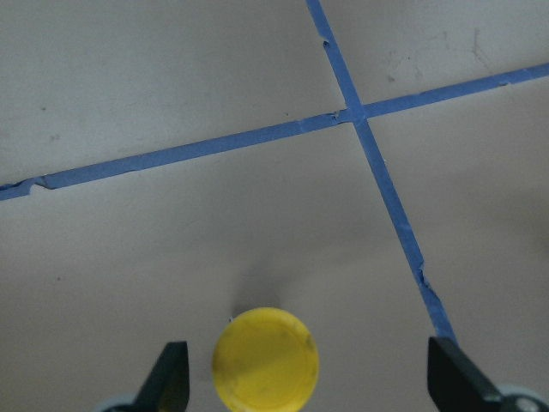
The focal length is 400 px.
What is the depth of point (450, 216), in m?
0.25
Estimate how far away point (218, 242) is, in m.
0.23
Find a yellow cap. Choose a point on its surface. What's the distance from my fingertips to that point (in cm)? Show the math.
Where the fingertips would meet: pixel (305, 349), depth: about 16.0 cm
Yellow cap: pixel (266, 355), depth: about 16.7 cm
Ahead = object depth - fingertip depth = 16.7 - 16.0 = 0.7 cm
Right of the fingertips: about -1.6 cm
Down from the fingertips: about 0.5 cm
Distance = sqrt(ahead^2 + right^2 + down^2) = sqrt(0.7^2 + (-1.6)^2 + 0.5^2) = 1.8 cm
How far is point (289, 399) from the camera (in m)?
0.16
